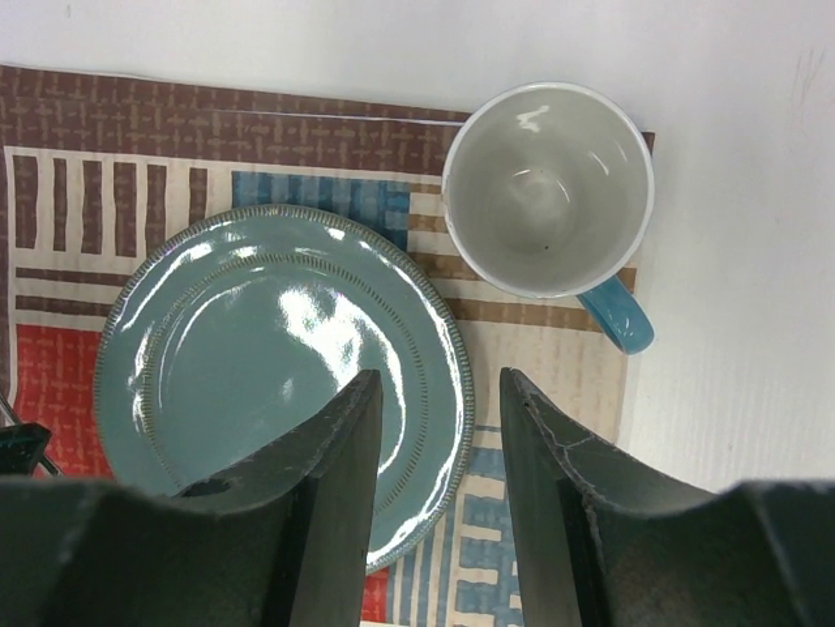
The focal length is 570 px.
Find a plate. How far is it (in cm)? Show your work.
Position in the image: (275, 301)
Endpoints: (114, 308), (471, 435)
Apparent span = sqrt((471 - 114)^2 + (435 - 308)^2) = 379 px
Physical span ≈ 21.5 cm
Depth = focal length * physical span / apparent span = 570 * 21.5 / 379 = 32.3 cm
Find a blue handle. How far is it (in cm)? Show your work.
Position in the image: (611, 303)
Endpoints: (603, 329), (637, 302)
Apparent span = sqrt((637 - 603)^2 + (329 - 302)^2) = 43 px
Physical span ≈ 1.8 cm
Depth = focal length * physical span / apparent span = 570 * 1.8 / 43 = 23.9 cm
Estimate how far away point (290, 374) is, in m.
0.33
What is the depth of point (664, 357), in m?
0.32
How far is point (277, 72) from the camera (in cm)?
32.3
